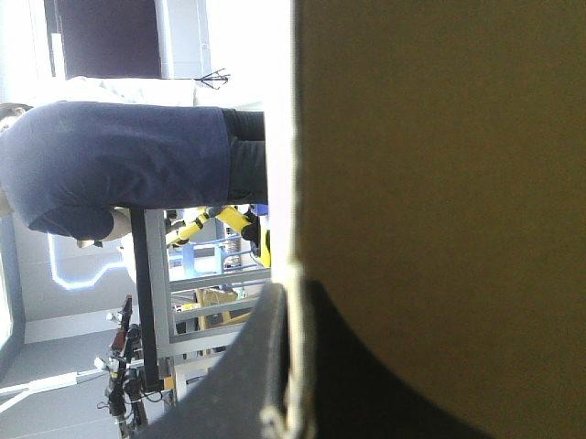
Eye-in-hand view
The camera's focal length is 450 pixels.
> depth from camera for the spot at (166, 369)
1.97 meters.
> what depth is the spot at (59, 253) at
5.20 meters.
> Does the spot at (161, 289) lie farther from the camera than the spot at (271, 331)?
Yes.
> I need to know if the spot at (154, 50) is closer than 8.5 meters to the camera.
Yes.
